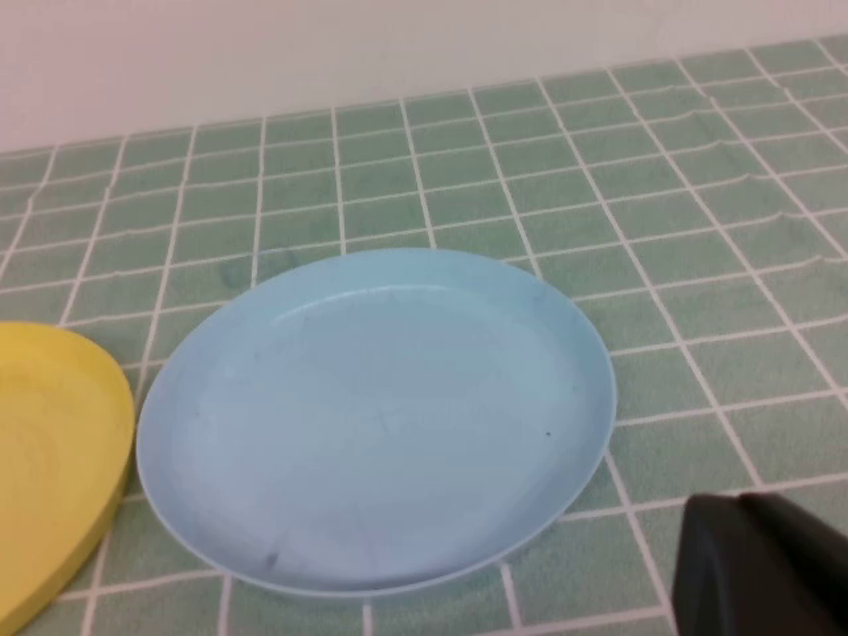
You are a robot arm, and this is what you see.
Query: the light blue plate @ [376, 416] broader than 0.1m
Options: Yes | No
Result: Yes
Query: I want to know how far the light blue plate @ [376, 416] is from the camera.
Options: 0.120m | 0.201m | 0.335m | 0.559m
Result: 0.335m
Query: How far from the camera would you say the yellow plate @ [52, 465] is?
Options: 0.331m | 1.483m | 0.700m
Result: 0.331m
